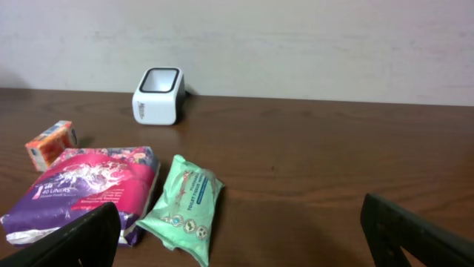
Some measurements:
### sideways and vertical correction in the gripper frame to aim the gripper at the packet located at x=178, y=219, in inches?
left 2.3 inches, down 4.3 inches

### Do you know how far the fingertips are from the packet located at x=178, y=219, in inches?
about 6.6 inches

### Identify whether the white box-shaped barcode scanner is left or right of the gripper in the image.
left

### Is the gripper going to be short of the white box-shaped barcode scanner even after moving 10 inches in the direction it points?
yes

